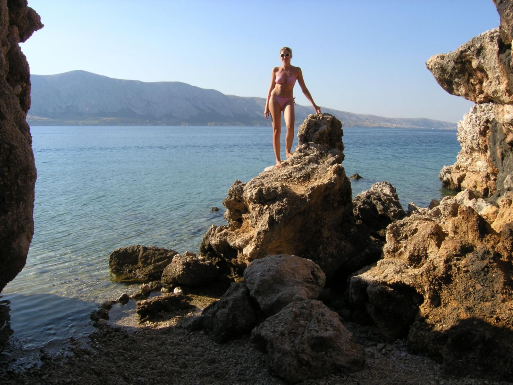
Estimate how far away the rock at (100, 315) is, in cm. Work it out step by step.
Endpoints: (90, 315), (108, 315)
Actual span ≈ 31.8 cm
Span in pixels = 108 − 90 = 18 px
Focal length ≈ 420 px
Depth = focal length × actual span / span in pixels = 420 × 31.8 / 18 = 742.0 cm
